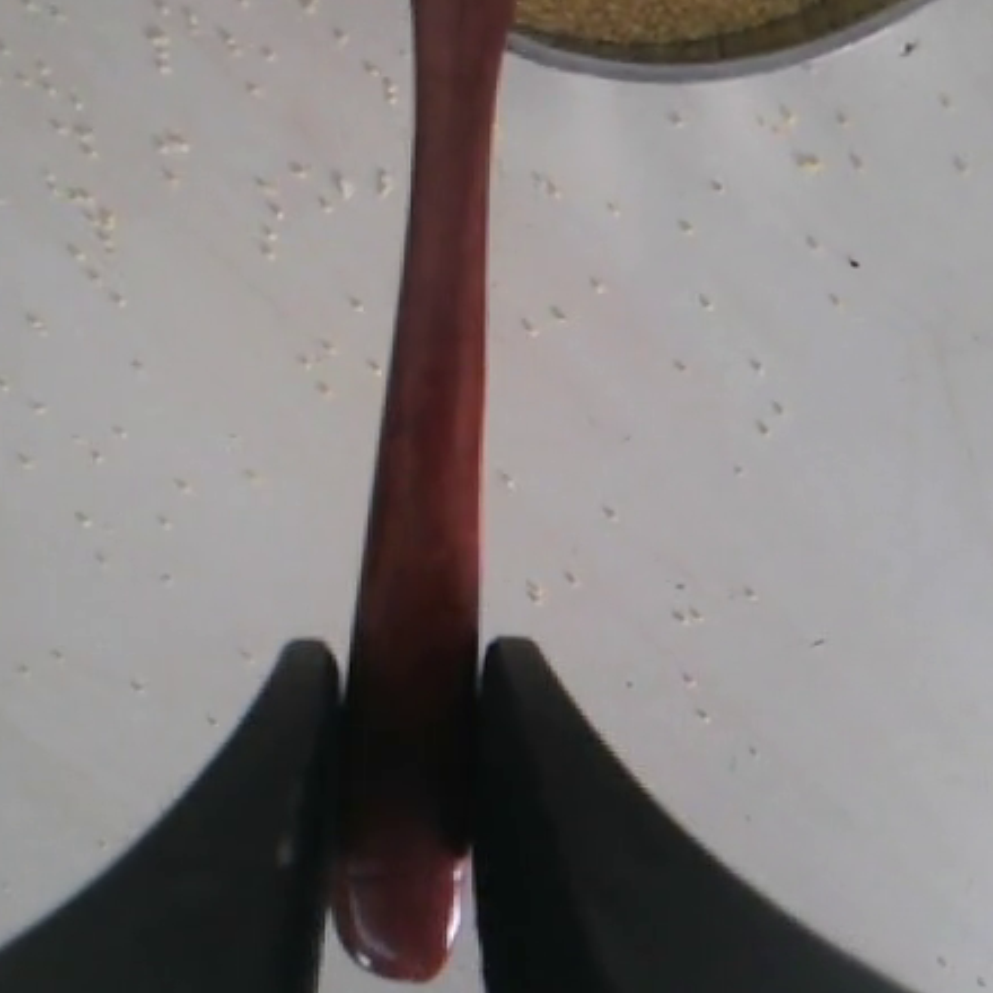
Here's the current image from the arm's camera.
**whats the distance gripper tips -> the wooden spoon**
approximately 1.5 centimeters

